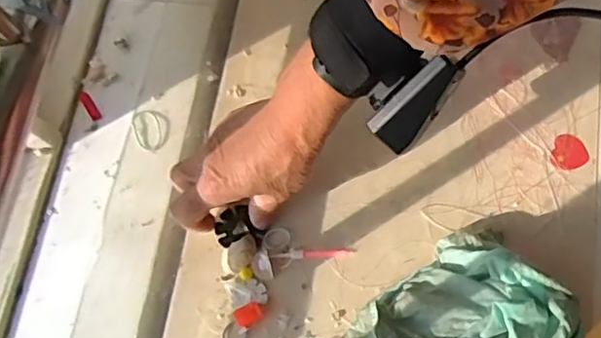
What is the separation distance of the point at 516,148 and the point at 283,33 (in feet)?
0.784

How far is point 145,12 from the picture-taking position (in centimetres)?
60.5

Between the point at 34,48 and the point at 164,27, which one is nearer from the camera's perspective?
the point at 34,48

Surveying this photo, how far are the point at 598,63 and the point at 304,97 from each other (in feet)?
0.954

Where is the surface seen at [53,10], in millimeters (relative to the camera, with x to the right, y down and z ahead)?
(-155, -102, 446)

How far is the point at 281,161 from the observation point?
0.422 metres

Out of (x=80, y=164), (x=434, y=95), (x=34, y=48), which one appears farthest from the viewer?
(x=80, y=164)

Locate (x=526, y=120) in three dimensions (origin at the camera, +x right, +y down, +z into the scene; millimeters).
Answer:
(199, -45, 494)

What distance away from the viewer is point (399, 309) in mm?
416

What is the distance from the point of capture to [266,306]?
47.5 cm

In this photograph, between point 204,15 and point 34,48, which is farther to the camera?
point 204,15

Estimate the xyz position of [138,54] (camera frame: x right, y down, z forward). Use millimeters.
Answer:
(-137, -101, 587)

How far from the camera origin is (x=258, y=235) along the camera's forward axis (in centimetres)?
50.0

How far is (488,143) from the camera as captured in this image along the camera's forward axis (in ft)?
1.618

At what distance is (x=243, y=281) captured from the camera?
48.4cm

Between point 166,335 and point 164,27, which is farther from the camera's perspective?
point 164,27

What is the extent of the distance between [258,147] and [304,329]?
0.148 m

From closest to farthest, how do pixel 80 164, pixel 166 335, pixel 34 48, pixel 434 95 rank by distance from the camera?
pixel 434 95 → pixel 34 48 → pixel 166 335 → pixel 80 164

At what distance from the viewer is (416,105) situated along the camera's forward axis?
373 mm

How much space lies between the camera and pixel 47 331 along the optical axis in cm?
50.0

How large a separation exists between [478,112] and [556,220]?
11.8 centimetres

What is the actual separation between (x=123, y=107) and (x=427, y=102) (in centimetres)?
30.1

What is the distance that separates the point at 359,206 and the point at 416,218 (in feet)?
0.161
